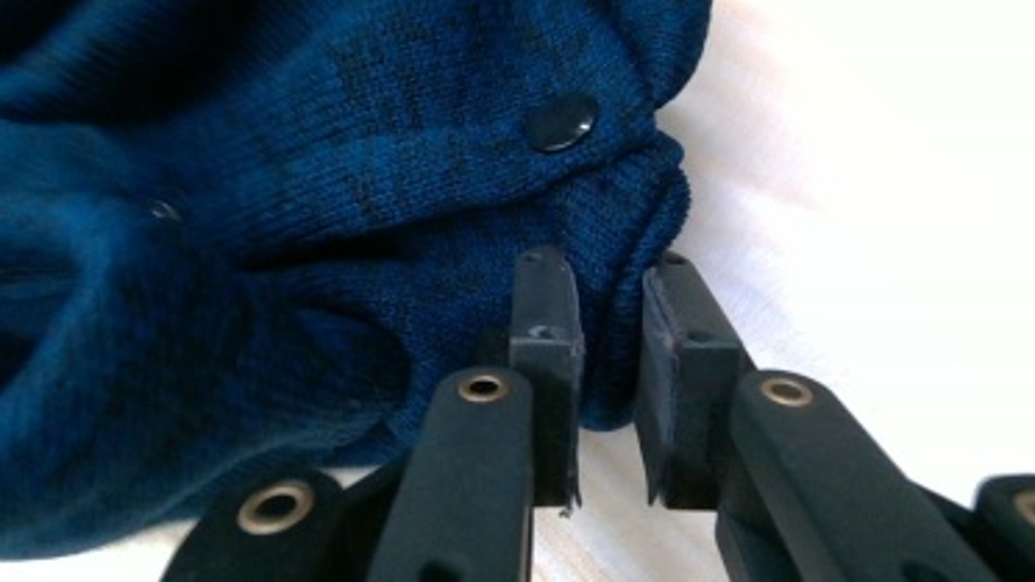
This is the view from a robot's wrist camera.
From end to end, how long is the dark snap button (centimeters)?
Answer: 1.2 cm
Could you estimate how far the thick hem is from the camera?
a. 9.6 cm
b. 17.5 cm
Answer: a
What's the range from the camera to the dark snap button?
a. 4.5 cm
b. 6.6 cm
c. 13.9 cm
d. 9.5 cm
Answer: d
